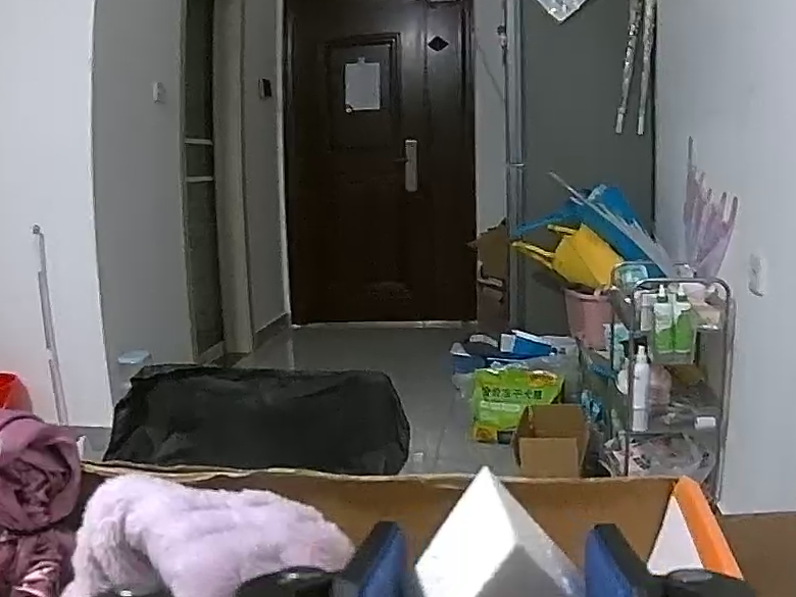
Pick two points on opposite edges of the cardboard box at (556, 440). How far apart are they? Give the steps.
Real size ≈ 19.1 cm
Edge pixels: (514, 440), (588, 440)
Size in the image = 588 - 514 = 74 px
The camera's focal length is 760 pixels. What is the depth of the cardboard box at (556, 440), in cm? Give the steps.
Depth = focal length × real size / size in the image = 760 × 19.1 / 74 = 196.2 cm
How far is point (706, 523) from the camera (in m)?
0.246
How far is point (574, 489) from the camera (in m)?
0.290
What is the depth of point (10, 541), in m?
0.271
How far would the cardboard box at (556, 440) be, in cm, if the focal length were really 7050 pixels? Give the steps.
Depth = focal length × real size / size in the image = 7050 × 19.1 / 74 = 1819.7 cm
